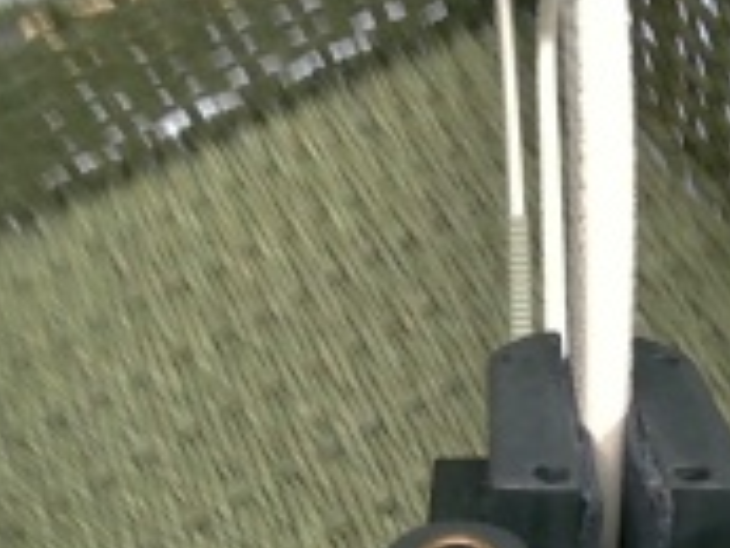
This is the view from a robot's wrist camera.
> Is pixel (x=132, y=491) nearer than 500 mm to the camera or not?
yes
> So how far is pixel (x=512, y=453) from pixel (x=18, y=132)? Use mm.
261
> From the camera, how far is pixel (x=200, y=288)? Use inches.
11.4
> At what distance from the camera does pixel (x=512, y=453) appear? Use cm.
8.3
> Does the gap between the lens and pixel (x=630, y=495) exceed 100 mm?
no
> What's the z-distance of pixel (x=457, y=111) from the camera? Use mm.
314
